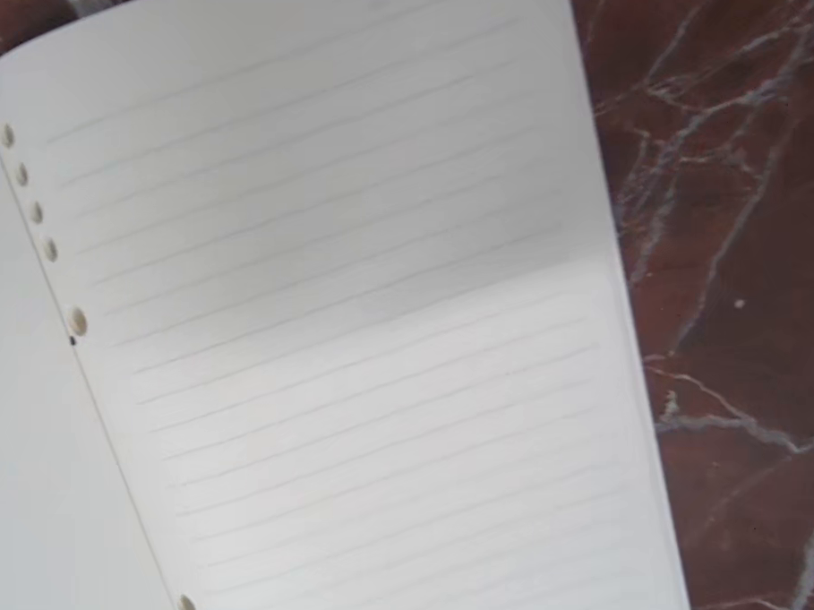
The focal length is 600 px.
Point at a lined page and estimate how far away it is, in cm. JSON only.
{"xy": [300, 148], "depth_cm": 15.9}
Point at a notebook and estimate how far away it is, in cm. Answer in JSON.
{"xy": [127, 399], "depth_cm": 17.7}
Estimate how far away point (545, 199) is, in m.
0.16
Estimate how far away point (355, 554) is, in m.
0.19
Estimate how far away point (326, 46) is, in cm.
15.3
